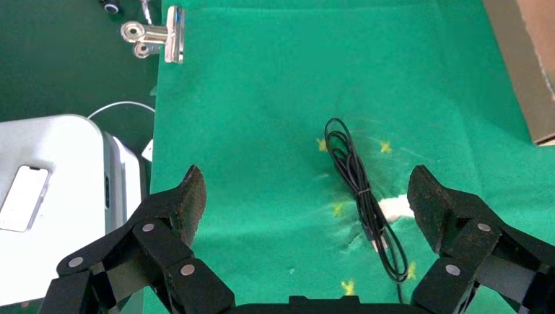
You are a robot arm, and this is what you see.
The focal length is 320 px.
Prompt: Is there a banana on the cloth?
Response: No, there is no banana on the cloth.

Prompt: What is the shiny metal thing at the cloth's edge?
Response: A binder-style clip

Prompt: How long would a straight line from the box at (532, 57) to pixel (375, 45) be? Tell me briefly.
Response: Around 162 mm, point to point.

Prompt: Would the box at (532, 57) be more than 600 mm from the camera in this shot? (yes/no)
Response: No

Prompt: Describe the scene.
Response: Two black gripper fingers reach in over a green cloth with small yellow marks on it. A bundled black cable lies on the cloth, and a metal clip holds the cloth's edge. A silver-white device sits on the left, and part of a brown cardboard box shows at the upper right.

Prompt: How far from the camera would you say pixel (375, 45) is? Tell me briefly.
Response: About 366 mm.

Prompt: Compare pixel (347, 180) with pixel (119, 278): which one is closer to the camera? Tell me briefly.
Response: Looks like pixel (119, 278).

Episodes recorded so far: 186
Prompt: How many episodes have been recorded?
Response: 186 episodes

